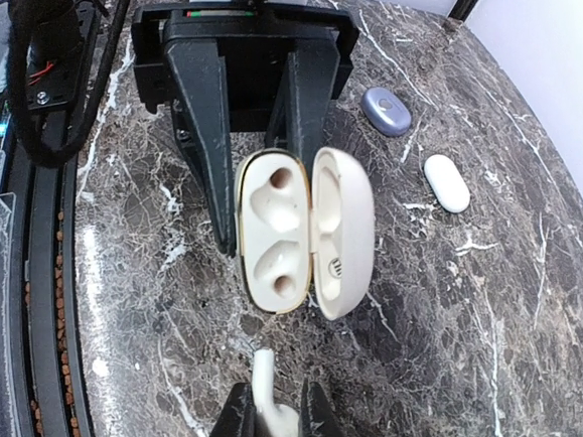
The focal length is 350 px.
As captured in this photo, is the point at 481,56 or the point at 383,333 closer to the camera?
the point at 383,333

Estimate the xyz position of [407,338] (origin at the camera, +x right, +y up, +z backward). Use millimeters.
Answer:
(98, -100, -267)

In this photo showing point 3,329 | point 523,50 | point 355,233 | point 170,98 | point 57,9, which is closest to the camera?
point 355,233

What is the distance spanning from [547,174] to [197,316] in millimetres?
525

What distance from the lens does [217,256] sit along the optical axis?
26.1 centimetres

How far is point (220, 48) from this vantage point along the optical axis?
12.2 centimetres

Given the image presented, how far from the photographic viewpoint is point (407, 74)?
0.44m

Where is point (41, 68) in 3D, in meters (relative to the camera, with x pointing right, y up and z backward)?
(-0.273, 0.167, -0.286)

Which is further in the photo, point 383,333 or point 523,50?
point 523,50

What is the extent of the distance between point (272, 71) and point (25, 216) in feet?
0.79

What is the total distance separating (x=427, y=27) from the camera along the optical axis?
1.774 feet

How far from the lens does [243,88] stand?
0.484 feet

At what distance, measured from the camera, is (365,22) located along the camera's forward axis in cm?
48.4

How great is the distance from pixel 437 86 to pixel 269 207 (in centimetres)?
44.7

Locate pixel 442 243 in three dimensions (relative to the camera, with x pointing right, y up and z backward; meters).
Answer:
(0.150, -0.024, -0.320)

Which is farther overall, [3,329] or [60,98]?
[60,98]

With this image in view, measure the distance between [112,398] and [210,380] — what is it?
0.07m

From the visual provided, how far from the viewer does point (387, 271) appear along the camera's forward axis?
291 millimetres

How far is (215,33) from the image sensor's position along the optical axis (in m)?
0.12

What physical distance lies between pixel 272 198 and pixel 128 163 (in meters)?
0.22

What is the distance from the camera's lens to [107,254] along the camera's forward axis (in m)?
0.24

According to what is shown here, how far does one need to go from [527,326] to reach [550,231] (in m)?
0.16

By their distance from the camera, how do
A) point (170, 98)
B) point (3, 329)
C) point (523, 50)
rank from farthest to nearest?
point (523, 50), point (3, 329), point (170, 98)
